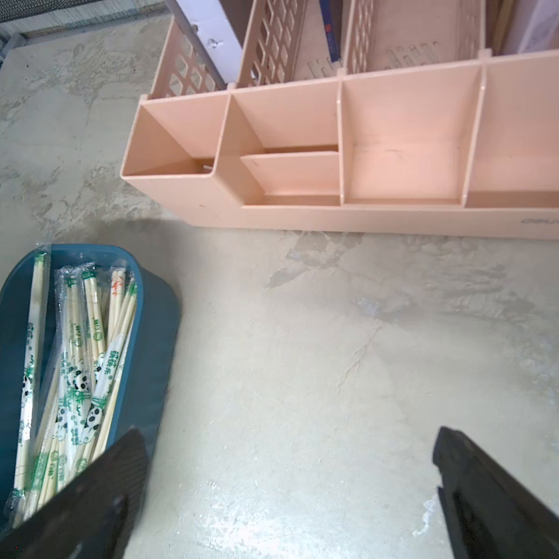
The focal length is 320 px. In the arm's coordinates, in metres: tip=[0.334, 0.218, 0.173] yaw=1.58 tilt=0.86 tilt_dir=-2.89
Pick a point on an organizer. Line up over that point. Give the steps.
Organizer: at (427, 136)
Spot straight below the gripper: (349, 427)
Gap right in the image ≈ 0.074 m
Gap up in the image ≈ 0.188 m
Image right, in the arm's axes = (cos(yaw), sin(yaw)) = (cos(1.58), sin(1.58)) = (-0.009, 1.000)
Image up, in the arm's axes = (-sin(yaw), cos(yaw)) = (-1.000, -0.009)
Move = gap right × image right + gap up × image up = 0.074 × (-0.009, 1.000) + 0.188 × (-1.000, -0.009) = (-0.189, 0.072) m
Goal = tip + move = (0.334, 0.218) + (-0.189, 0.072) = (0.145, 0.290) m
Distance to move = √((-0.189)² + 0.072²) = 0.202 m
Lined up before the move (within 0.02 m)? 0.202 ≥ 0.02, so no
